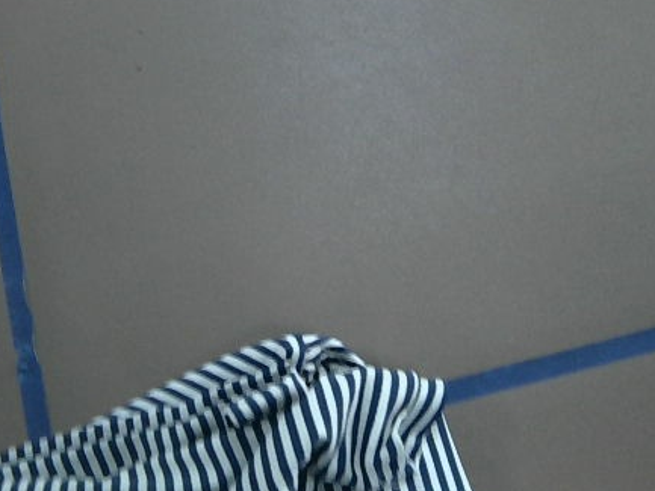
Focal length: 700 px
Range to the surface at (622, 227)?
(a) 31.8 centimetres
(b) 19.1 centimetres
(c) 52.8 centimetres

a

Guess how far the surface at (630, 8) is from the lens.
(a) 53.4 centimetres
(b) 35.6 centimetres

b

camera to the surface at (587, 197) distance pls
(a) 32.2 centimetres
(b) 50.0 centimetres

a

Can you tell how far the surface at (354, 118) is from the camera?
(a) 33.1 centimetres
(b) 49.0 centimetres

a

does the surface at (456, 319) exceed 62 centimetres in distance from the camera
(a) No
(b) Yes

a

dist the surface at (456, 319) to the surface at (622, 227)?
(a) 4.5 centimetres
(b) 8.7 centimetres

b

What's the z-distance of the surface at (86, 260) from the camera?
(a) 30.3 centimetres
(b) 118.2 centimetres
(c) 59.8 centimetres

a

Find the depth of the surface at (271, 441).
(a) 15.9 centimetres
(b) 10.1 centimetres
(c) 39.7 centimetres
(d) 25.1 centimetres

d

